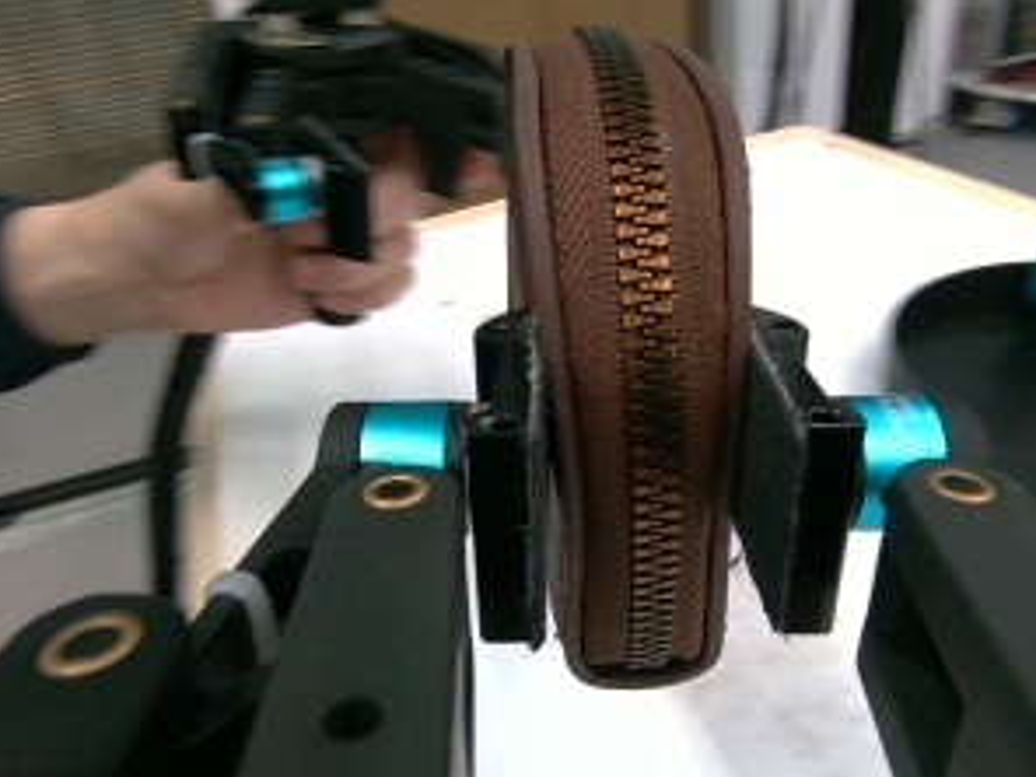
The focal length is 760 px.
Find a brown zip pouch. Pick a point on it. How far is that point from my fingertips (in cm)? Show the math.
Where the fingertips would meet: at (633, 456), depth ≈ 11.2 cm
Brown zip pouch: at (628, 169), depth ≈ 9.2 cm
Ahead = object depth - fingertip depth = 9.2 - 11.2 = -2.0 cm
Right of the fingertips ≈ -0.2 cm
Down from the fingertips ≈ -3.6 cm
Distance = √(ahead² + right² + down²) = √((-2.0)² + (-0.2)² + (-3.6)²) = 4.1 cm
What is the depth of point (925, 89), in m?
2.80
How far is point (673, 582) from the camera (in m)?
0.10
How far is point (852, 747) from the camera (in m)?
0.22
